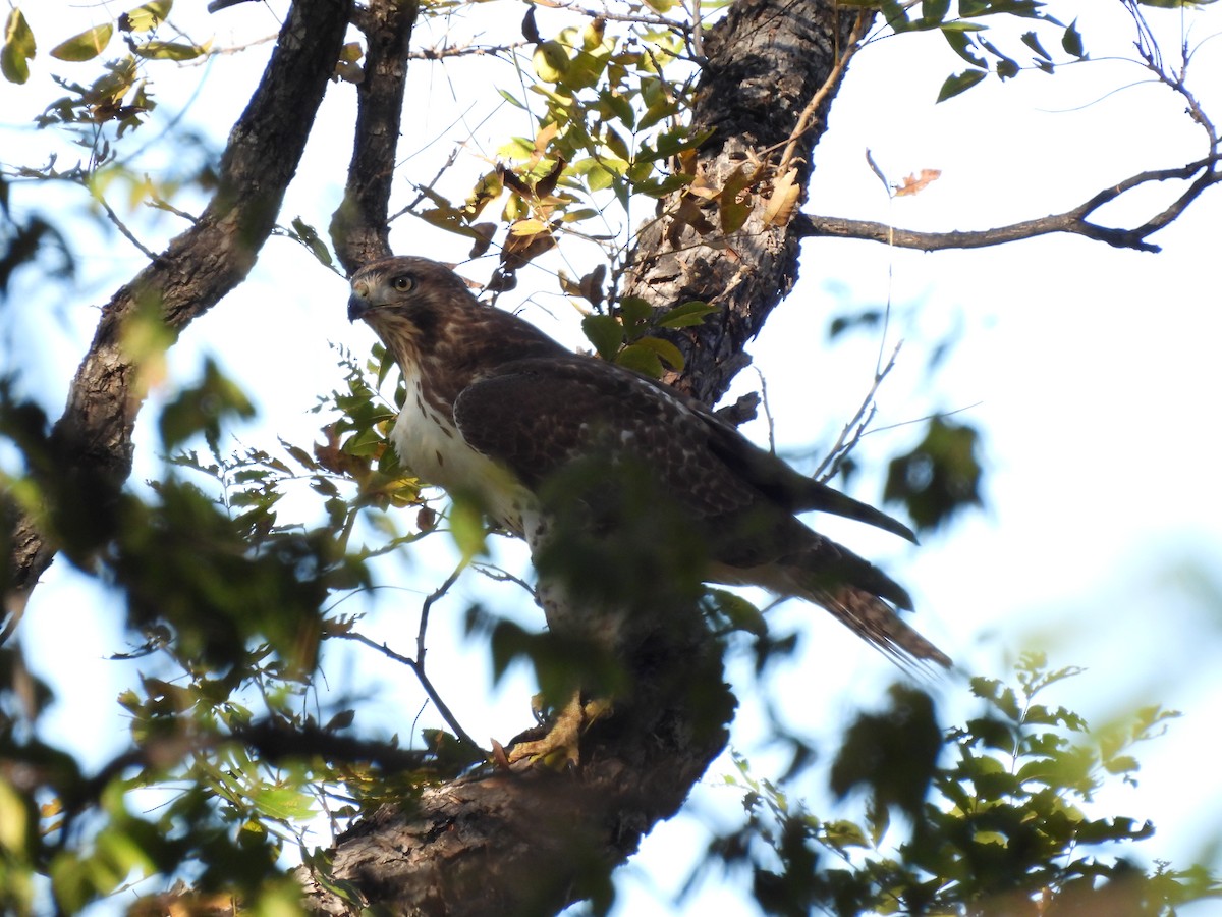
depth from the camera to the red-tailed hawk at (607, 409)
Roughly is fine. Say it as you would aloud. one hundred thirty-four centimetres
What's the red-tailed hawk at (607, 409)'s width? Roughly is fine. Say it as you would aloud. fourteen centimetres
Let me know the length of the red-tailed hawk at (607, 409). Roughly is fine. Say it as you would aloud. forty-nine centimetres
